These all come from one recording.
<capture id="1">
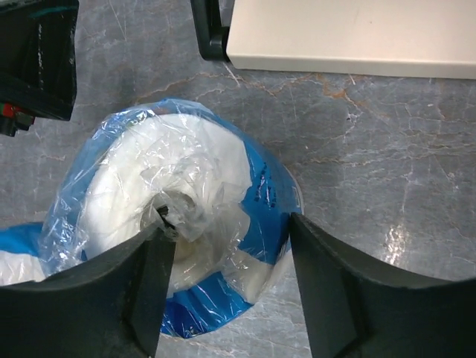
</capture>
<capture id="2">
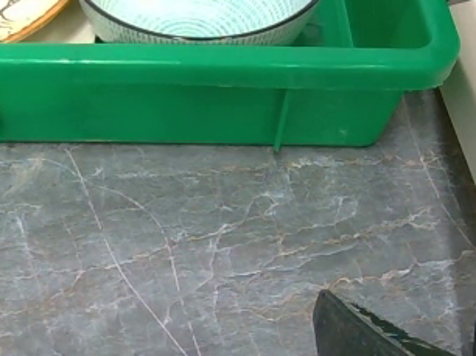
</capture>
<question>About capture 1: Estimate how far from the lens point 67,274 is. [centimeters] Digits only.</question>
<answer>7.7</answer>
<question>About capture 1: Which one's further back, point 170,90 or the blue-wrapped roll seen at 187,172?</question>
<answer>point 170,90</answer>
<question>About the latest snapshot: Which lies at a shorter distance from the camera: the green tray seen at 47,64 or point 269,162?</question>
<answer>green tray seen at 47,64</answer>
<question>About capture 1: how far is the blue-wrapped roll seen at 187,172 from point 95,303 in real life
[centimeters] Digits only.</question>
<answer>7.3</answer>
